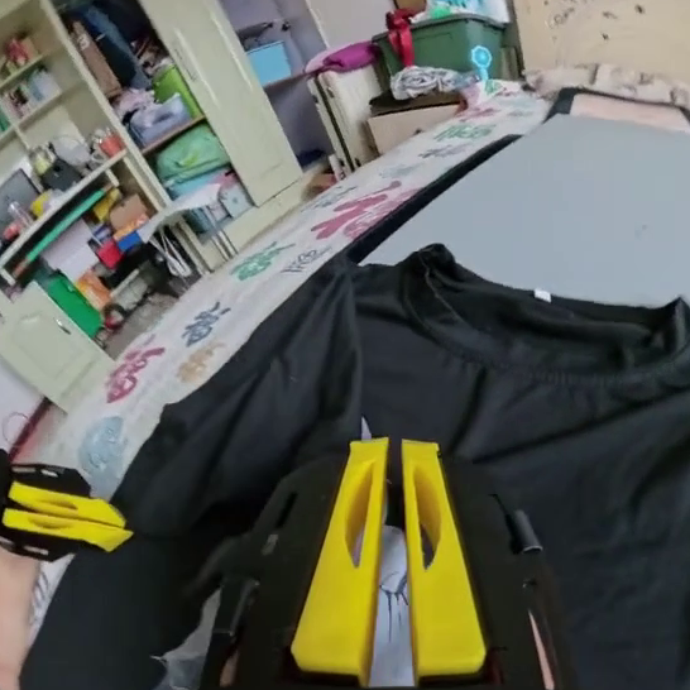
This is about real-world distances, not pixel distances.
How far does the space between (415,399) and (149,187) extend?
99.41 inches

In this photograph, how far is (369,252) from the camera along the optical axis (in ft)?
1.614

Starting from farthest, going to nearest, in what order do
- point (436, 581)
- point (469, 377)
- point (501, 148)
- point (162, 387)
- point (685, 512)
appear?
point (501, 148)
point (162, 387)
point (469, 377)
point (685, 512)
point (436, 581)

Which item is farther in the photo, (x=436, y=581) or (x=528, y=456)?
(x=528, y=456)

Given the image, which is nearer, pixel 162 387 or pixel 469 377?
pixel 469 377

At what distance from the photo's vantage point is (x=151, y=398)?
1.551ft

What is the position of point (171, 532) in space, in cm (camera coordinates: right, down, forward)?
(-15.7, 15.1, 26.2)

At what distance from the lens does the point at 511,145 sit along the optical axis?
71.1 centimetres

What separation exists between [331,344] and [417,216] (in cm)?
28.8

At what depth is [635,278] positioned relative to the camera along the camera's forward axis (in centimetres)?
28.3

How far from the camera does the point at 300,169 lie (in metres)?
2.806

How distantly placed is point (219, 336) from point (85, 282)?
7.786 feet

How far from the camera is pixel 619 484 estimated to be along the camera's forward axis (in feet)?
0.504

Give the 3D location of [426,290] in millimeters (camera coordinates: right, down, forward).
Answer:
(75, -54, 335)

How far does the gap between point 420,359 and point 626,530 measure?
0.650 feet

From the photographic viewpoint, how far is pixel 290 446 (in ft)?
0.905

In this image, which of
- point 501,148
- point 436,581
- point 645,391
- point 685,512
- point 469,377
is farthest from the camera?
point 501,148

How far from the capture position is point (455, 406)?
0.244 meters

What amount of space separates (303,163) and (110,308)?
189.3 cm

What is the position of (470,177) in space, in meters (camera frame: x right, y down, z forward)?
(0.211, -0.311, 0.600)

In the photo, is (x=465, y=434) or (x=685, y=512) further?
(x=465, y=434)

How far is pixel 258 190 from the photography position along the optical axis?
2.623 meters

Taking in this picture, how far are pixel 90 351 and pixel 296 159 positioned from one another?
6.643 feet
